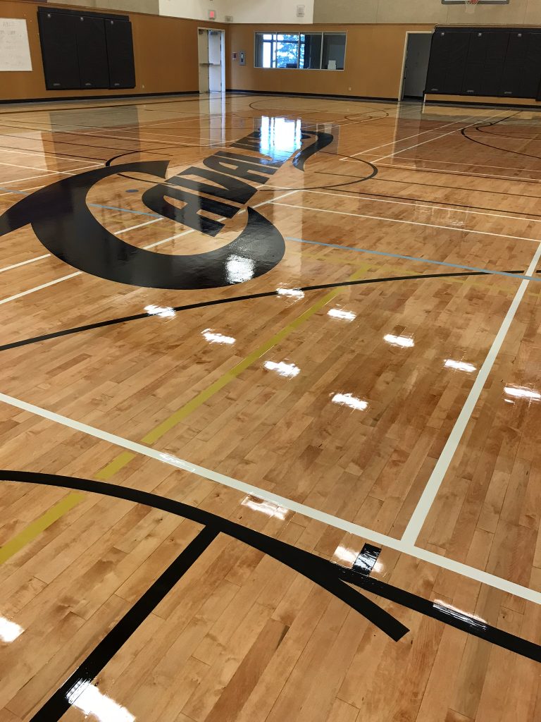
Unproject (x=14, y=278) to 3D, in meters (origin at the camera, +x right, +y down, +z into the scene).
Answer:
(-2.31, -0.75, 5.49)

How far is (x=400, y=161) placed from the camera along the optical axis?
1163 cm

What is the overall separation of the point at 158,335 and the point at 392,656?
2.88 metres

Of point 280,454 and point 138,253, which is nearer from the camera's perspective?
point 280,454

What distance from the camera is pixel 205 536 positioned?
2619 mm

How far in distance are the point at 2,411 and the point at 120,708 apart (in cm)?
204

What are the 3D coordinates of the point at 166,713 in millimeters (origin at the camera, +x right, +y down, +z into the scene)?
(-328, 1114, 1927)

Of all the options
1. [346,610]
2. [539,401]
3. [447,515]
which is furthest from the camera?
[539,401]

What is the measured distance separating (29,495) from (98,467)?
1.12 ft

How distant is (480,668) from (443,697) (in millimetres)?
187

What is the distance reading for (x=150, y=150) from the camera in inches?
460

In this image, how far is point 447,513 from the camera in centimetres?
280

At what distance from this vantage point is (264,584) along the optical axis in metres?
2.40

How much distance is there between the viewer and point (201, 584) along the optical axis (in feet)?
7.86

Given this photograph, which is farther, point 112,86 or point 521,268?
point 112,86

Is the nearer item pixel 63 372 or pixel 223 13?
pixel 63 372

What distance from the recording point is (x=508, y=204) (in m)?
8.57

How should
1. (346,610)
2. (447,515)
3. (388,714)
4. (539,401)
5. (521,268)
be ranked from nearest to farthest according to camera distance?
(388,714) → (346,610) → (447,515) → (539,401) → (521,268)

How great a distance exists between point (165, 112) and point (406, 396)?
17.3 m

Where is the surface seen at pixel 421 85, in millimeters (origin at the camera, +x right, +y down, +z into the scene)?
(6727, -12247, 27141)

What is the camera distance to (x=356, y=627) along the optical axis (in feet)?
7.32

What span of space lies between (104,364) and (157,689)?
2.38 metres

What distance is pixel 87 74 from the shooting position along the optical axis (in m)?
21.2
